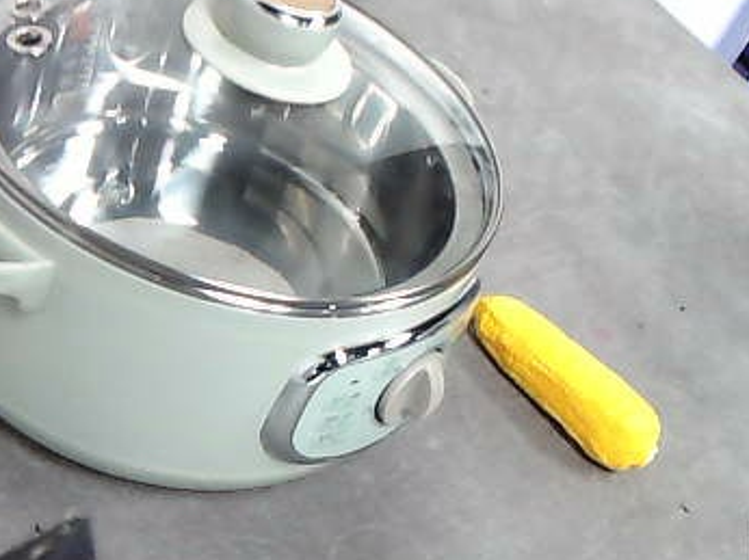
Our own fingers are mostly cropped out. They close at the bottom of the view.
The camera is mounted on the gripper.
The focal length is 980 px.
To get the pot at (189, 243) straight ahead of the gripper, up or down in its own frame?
down
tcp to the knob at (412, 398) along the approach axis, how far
26.4 cm
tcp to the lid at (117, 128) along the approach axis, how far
37.5 cm
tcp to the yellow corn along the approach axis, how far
38.0 cm
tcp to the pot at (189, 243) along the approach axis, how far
40.1 cm
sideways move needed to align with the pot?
12.7 cm left
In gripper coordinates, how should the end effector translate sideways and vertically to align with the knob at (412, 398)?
0.5 cm left and 9.3 cm down
